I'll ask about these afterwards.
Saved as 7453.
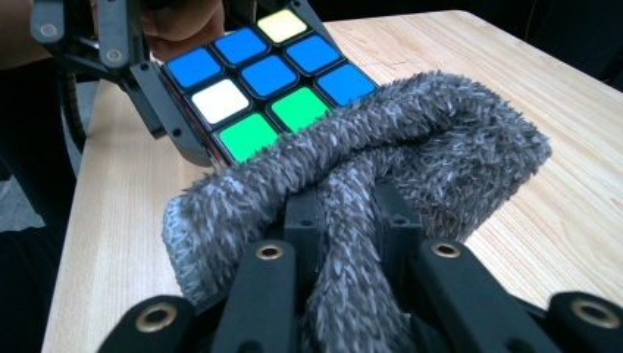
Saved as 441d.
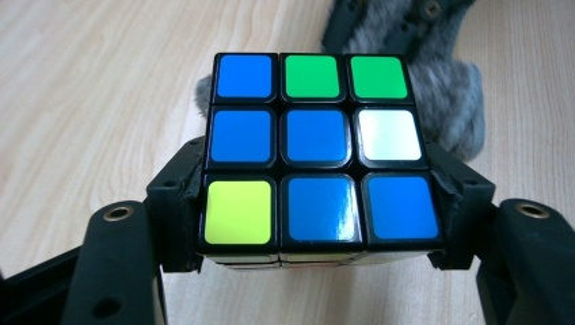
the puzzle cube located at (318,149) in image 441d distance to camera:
6.8 cm
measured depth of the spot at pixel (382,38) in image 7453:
47.7 cm
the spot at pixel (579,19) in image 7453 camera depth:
116.4 cm
